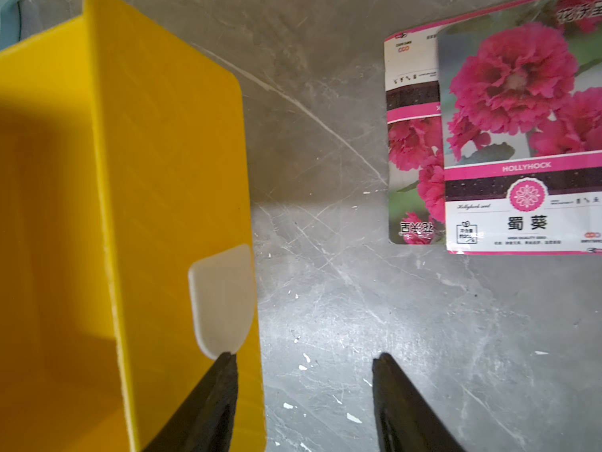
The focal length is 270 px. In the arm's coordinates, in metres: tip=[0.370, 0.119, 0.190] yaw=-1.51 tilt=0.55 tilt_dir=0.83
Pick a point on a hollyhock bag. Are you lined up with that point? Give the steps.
Hollyhock bag: at (532, 70)
Spot straight below the gripper: (372, 255)
Gap right in the picture ≈ 0.113 m
Gap up in the picture ≈ 0.143 m
Picture right, in the arm's axes = (cos(yaw), sin(yaw)) = (cos(-1.51), sin(-1.51)) = (0.061, -0.998)
Picture up, in the arm's axes = (-sin(yaw), cos(yaw)) = (0.998, 0.061)
Move = gap right × picture right + gap up × picture up = 0.113 × (0.061, -0.998) + 0.143 × (0.998, 0.061) = (0.150, -0.104) m
Goal = tip + move = (0.370, 0.119) + (0.150, -0.104) = (0.520, 0.015) m
Distance to move = √(0.150² + (-0.104)²) = 0.183 m
Lined up (within 0.02 m)? 0.183 ≥ 0.02, so no
